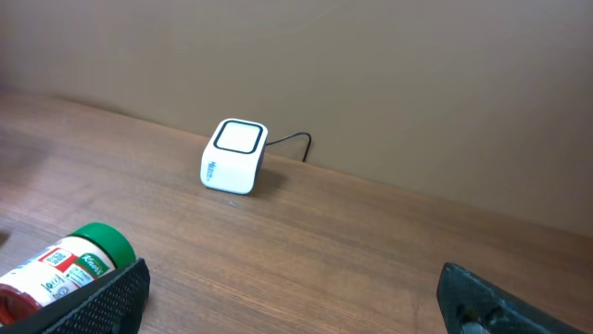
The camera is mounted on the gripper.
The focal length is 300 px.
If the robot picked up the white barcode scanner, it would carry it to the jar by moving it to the left in the frame.
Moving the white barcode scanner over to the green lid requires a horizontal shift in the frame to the left.
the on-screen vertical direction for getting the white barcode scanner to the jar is down
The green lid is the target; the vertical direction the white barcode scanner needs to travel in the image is down.
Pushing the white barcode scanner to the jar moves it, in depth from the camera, closer
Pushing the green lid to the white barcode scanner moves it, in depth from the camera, farther
